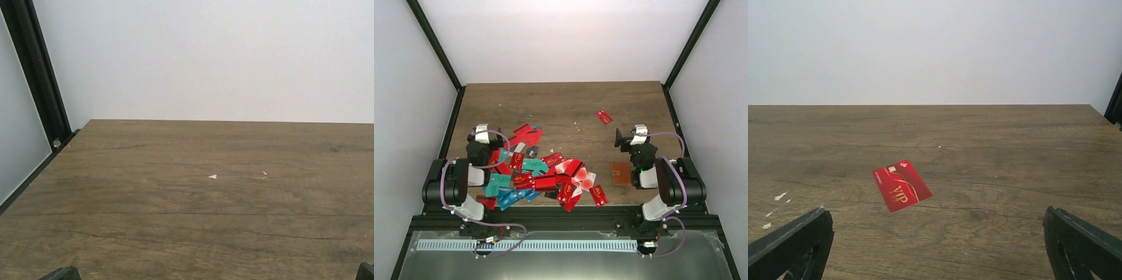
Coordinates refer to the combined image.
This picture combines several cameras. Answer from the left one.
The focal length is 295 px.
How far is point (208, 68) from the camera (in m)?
0.441
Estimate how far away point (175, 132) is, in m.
0.454
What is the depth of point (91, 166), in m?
0.372
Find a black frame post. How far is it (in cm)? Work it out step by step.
Position in the image: (37, 70)
Edges: (25, 74), (51, 64)
Apparent size = sqrt((51 - 25)^2 + (74 - 64)^2) = 28 px
Real size ≈ 3.8 cm
Distance = focal length * real size / apparent size = 295 * 3.8 / 28 = 40.0 cm
